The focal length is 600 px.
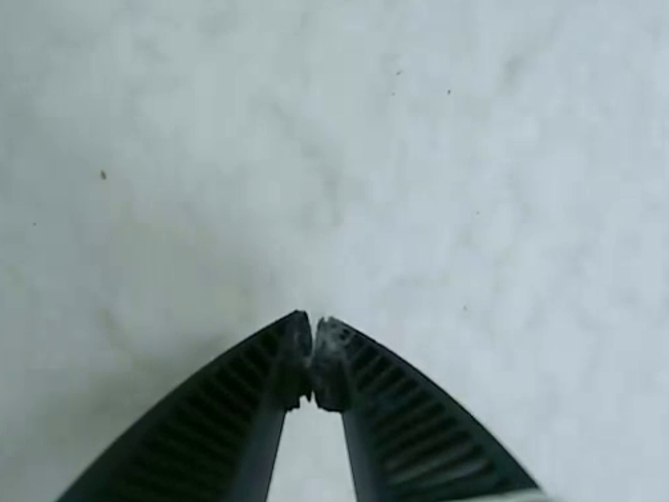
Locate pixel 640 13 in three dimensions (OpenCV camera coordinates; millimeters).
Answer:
(97, -75, 189)

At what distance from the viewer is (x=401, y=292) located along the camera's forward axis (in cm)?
16.8

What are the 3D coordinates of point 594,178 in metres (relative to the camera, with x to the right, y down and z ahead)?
(0.078, -0.022, 0.178)

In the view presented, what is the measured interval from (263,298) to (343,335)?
3.8 centimetres

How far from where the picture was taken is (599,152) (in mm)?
180

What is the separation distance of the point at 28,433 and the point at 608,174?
17.4 cm

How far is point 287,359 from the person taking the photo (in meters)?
0.123

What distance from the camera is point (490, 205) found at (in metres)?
0.172

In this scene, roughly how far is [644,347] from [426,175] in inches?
3.25

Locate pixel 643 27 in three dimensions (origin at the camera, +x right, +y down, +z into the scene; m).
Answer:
(0.098, -0.071, 0.189)

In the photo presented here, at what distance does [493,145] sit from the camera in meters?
0.174

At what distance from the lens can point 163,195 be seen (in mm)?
160

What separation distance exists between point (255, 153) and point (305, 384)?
69 millimetres

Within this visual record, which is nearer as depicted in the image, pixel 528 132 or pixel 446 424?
pixel 446 424

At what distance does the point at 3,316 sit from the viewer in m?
0.149

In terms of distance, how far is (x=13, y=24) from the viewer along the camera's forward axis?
15.8cm

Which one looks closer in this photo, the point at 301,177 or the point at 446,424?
the point at 446,424

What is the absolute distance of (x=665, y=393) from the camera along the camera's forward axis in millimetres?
175

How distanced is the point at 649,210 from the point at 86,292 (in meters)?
0.162

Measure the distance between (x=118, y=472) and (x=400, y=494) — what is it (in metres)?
0.045

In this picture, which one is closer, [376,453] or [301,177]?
[376,453]
